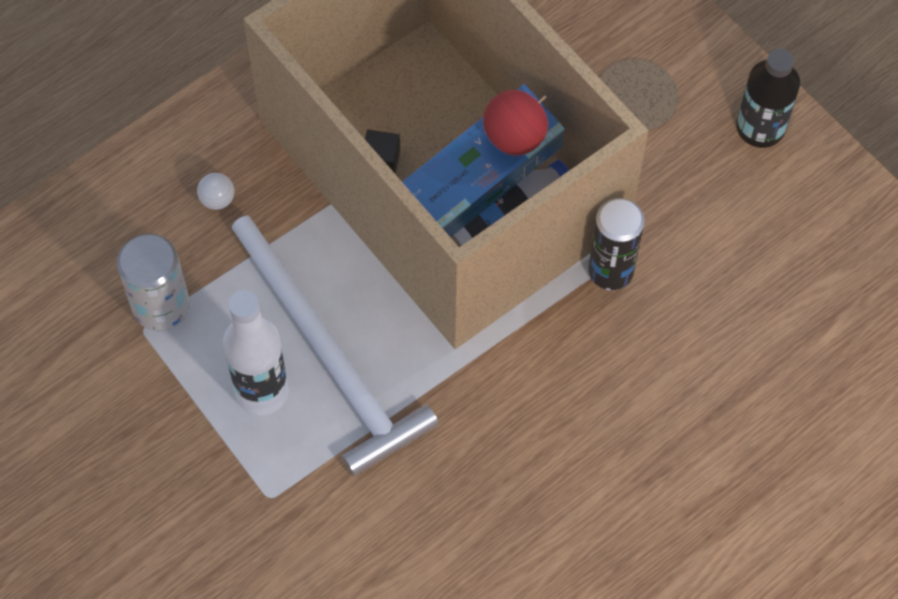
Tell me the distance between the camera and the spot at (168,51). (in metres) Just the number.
3.15
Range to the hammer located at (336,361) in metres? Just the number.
2.18
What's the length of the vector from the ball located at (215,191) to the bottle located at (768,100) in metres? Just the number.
0.64
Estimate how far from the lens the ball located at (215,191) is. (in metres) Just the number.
2.26
